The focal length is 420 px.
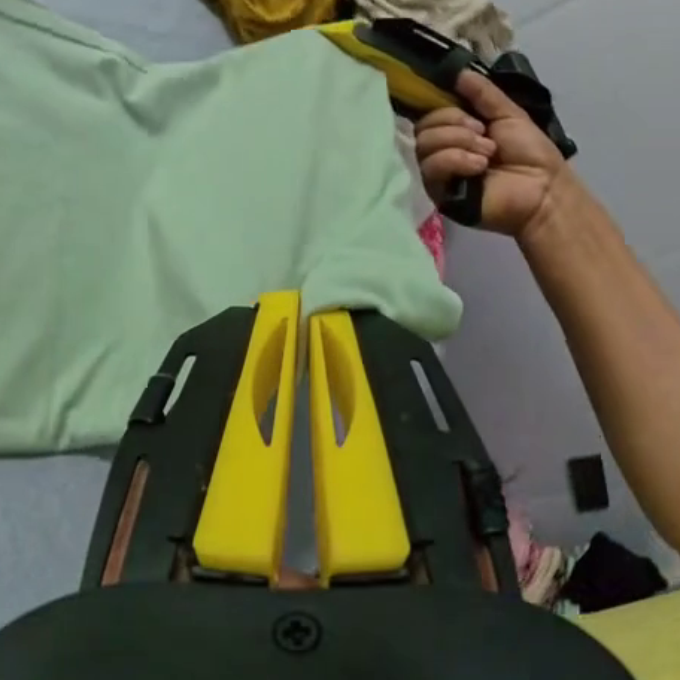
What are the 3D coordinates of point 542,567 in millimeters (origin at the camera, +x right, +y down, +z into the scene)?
(524, 582, 930)

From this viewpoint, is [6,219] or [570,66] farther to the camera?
[570,66]

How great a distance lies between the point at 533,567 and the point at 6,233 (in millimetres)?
1215

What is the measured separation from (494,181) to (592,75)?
870mm

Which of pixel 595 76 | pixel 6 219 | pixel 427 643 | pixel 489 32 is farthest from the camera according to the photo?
pixel 595 76

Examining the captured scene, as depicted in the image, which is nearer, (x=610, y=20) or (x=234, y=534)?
(x=234, y=534)

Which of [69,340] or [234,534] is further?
[69,340]

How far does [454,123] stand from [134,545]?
28.1 cm

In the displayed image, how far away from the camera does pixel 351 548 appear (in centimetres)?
6.5

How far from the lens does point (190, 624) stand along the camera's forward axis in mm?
47

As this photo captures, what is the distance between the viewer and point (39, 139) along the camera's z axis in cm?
24.8

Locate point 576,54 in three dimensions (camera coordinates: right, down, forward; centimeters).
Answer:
(57.4, -64.7, 75.8)

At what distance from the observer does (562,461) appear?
1153mm

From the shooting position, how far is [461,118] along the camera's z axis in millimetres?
248

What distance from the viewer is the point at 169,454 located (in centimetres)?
7.5

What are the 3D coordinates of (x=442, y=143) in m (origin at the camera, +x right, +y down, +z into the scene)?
(0.069, -0.126, 0.251)

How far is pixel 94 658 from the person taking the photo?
0.04m

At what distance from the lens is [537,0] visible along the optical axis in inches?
29.02

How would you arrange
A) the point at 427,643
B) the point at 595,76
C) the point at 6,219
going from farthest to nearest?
the point at 595,76 > the point at 6,219 > the point at 427,643

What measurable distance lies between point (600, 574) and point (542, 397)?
52.9 cm

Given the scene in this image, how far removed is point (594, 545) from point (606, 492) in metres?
0.18

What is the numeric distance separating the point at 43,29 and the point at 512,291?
42.44 inches

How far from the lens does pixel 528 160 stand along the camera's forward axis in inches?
9.73
